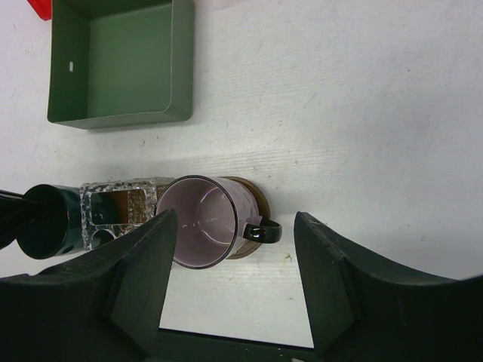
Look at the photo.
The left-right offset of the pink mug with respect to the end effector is 2.7 centimetres to the left.
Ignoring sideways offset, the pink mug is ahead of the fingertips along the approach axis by 12.6 centimetres.
